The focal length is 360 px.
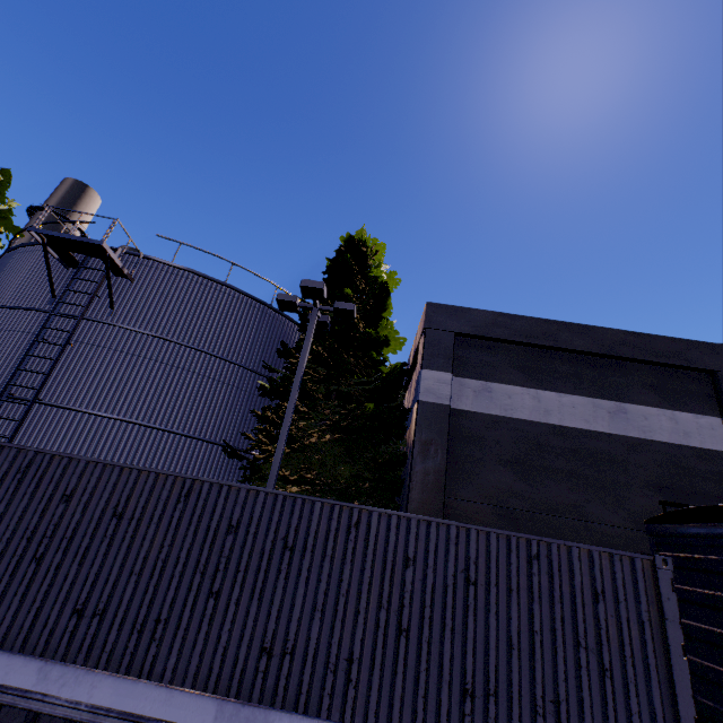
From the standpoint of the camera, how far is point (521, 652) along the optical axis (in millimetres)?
4559

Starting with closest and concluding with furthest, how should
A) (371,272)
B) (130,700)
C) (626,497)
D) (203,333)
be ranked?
(130,700)
(626,497)
(203,333)
(371,272)

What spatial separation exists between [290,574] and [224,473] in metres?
9.20

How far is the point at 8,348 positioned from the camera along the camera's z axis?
12055 mm

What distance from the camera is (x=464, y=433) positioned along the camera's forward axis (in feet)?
34.3

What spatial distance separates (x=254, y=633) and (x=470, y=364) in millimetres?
8945

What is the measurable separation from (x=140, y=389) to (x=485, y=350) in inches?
455

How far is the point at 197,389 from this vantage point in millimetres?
13164

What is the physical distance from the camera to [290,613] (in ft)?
15.4

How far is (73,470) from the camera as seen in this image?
546 cm

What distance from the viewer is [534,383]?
36.5 feet

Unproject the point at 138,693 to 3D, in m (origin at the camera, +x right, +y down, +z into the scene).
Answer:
(-2.64, 3.92, 4.28)

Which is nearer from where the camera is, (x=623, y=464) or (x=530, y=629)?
(x=530, y=629)

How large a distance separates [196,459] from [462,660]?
35.1 ft

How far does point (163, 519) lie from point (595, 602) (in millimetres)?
6018

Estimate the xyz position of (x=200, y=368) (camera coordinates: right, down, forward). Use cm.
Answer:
(-597, 27, 1341)

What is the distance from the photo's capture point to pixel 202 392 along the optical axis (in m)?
13.2

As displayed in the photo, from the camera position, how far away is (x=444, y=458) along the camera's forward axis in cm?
995

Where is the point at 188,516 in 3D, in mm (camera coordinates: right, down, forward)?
(-2494, 2234, 5199)

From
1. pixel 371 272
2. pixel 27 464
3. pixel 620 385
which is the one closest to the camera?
pixel 27 464

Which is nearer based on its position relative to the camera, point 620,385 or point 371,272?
point 620,385

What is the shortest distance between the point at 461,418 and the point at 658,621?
6.25 m
